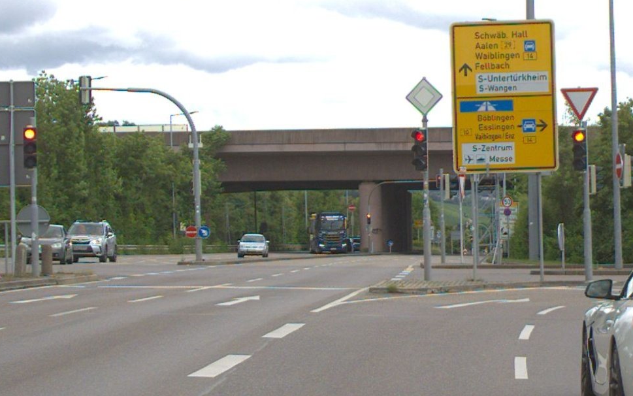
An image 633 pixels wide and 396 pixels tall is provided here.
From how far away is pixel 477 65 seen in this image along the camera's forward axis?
159ft

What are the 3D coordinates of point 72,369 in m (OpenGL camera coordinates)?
(-2.29, -1.60, -20.99)

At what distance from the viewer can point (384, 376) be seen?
68.5 ft

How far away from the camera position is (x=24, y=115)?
50.5 metres

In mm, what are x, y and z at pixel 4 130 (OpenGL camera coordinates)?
(-6642, 1428, -47861)

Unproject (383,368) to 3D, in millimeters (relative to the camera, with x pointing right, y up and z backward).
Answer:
(646, -1643, -21758)

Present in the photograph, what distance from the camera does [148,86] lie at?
79.2 metres

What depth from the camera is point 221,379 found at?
2013 cm

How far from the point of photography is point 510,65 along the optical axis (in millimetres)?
48444

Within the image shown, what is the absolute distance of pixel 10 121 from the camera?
47833 mm

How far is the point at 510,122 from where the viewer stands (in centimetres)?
4838

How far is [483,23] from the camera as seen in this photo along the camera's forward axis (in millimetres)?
48517
